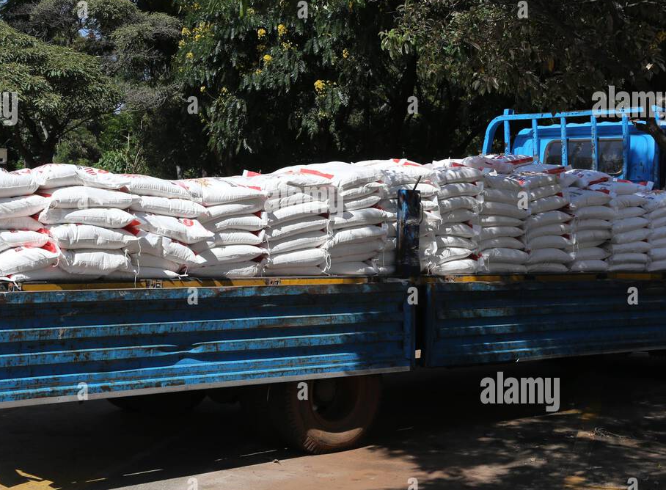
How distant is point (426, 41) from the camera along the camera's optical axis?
37.3 ft

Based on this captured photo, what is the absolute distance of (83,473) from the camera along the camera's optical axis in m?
6.26

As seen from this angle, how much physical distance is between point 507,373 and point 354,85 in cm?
720

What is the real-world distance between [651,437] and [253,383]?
3561 millimetres

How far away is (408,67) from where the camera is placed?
17.1m

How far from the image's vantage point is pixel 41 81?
73.5 feet

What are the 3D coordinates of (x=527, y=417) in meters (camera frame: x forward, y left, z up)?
(8.57, -1.75, -1.54)

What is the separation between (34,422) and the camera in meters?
7.66

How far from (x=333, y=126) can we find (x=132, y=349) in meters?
11.4

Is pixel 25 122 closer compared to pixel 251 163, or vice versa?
pixel 251 163

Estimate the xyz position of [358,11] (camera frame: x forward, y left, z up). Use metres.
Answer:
(15.54, -0.42, 3.85)

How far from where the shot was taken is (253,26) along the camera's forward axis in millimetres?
16256

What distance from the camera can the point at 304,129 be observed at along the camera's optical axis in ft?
56.1

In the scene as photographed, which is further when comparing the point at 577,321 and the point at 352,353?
the point at 577,321

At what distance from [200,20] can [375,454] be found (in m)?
12.0

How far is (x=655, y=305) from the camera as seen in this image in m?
9.09

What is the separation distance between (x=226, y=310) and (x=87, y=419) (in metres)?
2.41

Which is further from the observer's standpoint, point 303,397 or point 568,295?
point 568,295

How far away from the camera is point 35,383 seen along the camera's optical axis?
17.5 ft

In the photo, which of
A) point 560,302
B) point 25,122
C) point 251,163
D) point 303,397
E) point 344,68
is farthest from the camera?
point 25,122

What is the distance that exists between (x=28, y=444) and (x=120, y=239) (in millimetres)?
2199

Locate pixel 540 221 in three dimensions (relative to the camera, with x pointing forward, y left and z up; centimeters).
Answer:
(792, -173, 19)

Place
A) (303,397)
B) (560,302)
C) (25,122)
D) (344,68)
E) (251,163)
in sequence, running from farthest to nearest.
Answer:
(25,122)
(251,163)
(344,68)
(560,302)
(303,397)
